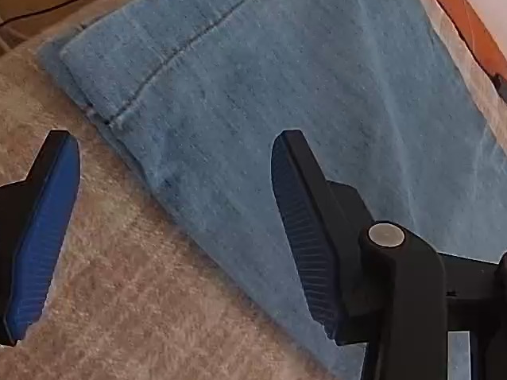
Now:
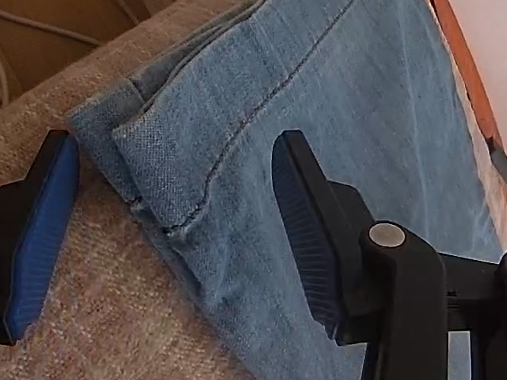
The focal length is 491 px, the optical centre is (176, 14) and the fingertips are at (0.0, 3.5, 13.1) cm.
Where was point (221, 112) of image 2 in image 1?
[154, 42]
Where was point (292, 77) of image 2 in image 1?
[226, 17]
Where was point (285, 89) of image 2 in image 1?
[220, 26]
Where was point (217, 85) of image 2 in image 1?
[149, 22]
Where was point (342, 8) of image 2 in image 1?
out of view
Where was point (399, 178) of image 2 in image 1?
[357, 100]
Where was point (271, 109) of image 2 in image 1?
[205, 41]
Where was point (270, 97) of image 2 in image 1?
[204, 32]
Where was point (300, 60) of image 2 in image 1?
[234, 4]
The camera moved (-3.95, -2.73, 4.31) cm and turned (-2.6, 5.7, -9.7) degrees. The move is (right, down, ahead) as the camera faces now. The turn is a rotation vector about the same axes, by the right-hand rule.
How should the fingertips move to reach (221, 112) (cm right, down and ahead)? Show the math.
Same point in image 1: (154, 42)
Lens distortion: small
Corrected for the turn = (154, 42) rotated by (2.6, -5.7, 9.7) degrees = (102, 12)
Disparity in x = 102 - 221 = -119 px
Pixels from centre = 102 - 176 = -74 px
Depth = (focal length · move right - pixels from centre · move ahead) / disparity = (491 · (-3.95) - (-74) · 4.31) / (-119) = (-1939.45 - (-318.94)) / (-119) = -1620.51 / (-119) = 13.6 cm
Right of the camera = (x - centre x) · depth / focal length = (221 - 176) · 13.6 / 491 = 1.2 cm
Down from the camera = (y - centre y) · depth / focal length = (112 - 14) · 13.6 / 491 = 2.7 cm
Offset = (right, down, depth) - fingertips = (1.2, 2.7, 13.6) - (0.0, 3.5, 13.1) = (1.2, -0.8, 0.5) cm
Between the fingers? maybe
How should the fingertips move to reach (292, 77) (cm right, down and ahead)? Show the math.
Same point in image 1: (226, 17)
Lens distortion: small
Corrected for the turn = (226, 17) rotated by (2.6, -5.7, 9.7) degrees = (178, -1)
Disparity in x = 178 - 292 = -114 px
Pixels from centre = 178 - 176 = 2 px
Depth = (focal length · move right - pixels from centre · move ahead) / disparity = (491 · (-3.95) - 2 · 4.31) / (-114) = (-1939.45 - 8.62) / (-114) = -1948.07 / (-114) = 17.1 cm
Right of the camera = (x - centre x) · depth / focal length = (292 - 176) · 17.1 / 491 = 4.0 cm
Down from the camera = (y - centre y) · depth / focal length = (77 - 14) · 17.1 / 491 = 2.2 cm
Offset = (right, down, depth) - fingertips = (4.0, 2.2, 17.1) - (0.0, 3.5, 13.1) = (4.0, -1.3, 4.0) cm
Between the fingers? no
